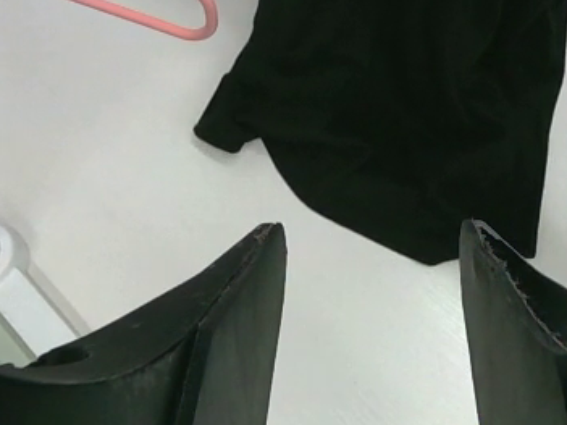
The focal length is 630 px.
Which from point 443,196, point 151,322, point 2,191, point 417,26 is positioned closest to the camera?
point 151,322

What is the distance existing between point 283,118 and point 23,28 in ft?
0.930

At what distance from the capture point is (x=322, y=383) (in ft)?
1.638

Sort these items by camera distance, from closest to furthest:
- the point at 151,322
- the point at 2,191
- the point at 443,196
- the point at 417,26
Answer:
1. the point at 151,322
2. the point at 417,26
3. the point at 443,196
4. the point at 2,191

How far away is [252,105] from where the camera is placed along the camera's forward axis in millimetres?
560

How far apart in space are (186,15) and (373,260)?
30.9 cm

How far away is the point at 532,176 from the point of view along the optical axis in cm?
53.4

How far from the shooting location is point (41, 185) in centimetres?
57.5

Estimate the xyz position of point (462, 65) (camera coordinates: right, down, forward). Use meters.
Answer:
(0.153, -0.125, 0.517)

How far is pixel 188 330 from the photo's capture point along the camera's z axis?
0.087 meters

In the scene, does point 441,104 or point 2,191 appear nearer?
point 441,104

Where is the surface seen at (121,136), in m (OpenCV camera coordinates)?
(-0.143, -0.069, 0.586)

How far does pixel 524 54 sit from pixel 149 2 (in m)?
0.370

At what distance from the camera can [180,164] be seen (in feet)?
1.877

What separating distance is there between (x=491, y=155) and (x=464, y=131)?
0.032 meters

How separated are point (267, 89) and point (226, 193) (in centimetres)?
9.9

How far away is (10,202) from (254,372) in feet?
1.670

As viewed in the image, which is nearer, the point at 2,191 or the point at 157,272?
the point at 157,272

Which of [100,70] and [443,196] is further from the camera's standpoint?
[100,70]

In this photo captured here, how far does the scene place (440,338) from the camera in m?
0.503

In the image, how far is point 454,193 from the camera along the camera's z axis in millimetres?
529

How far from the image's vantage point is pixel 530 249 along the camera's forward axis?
0.516m

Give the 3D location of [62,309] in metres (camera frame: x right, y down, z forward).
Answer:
(-0.174, 0.075, 0.535)
